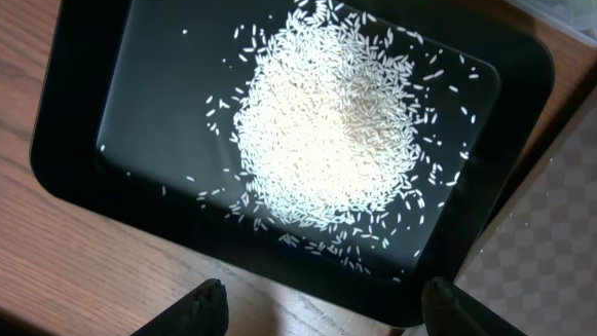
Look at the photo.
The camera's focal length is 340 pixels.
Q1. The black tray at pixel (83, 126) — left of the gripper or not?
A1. yep

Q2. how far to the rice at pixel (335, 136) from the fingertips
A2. 14.1 centimetres

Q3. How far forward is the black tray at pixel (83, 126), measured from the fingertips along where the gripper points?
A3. 14.6 centimetres

